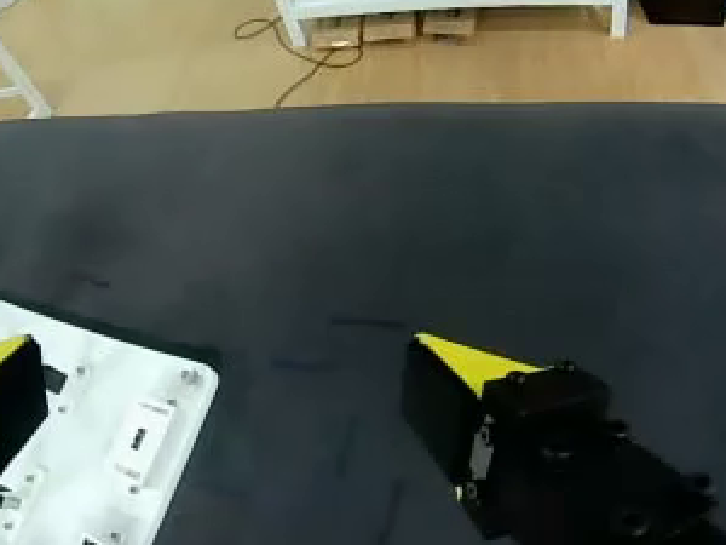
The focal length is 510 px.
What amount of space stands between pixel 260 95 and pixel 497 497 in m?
1.589

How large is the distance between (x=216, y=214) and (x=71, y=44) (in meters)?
2.346

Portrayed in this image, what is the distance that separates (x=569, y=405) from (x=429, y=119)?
0.318 metres

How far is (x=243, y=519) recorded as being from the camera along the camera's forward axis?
0.250 m

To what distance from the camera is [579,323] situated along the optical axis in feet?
0.883

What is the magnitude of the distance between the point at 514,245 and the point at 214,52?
1712 mm

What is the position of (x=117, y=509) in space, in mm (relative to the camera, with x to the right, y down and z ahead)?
(-132, 148, 255)

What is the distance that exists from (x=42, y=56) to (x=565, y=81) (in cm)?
238.9

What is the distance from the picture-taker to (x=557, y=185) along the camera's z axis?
31.5cm

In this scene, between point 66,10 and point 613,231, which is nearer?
point 613,231

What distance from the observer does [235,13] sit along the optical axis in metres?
1.799

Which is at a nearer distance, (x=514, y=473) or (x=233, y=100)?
(x=514, y=473)

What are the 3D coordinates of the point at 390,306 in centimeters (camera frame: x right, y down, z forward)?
(1.7, 2.0, 30.1)

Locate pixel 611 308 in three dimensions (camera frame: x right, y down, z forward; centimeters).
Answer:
(14.2, 2.6, 26.7)

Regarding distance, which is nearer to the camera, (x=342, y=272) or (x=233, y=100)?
(x=342, y=272)

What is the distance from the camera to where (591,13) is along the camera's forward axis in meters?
1.382

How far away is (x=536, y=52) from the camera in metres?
1.355

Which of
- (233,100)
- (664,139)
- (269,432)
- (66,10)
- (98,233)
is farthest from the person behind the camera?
(66,10)

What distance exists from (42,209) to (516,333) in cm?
41.7

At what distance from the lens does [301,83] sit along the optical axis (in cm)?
149.8

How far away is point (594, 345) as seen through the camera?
26.1 cm

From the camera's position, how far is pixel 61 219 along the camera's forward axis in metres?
0.400

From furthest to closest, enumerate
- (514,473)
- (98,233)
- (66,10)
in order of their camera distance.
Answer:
(66,10)
(98,233)
(514,473)
